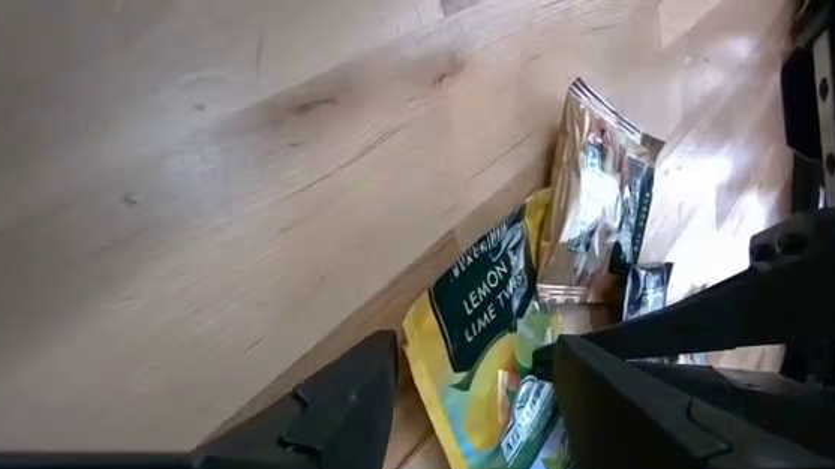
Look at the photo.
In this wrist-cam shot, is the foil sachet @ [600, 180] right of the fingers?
yep
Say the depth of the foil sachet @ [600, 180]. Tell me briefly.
Close to 14.7 cm.
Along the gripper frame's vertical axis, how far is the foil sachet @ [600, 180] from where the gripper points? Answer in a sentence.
That's 3.2 cm up, gripper frame.
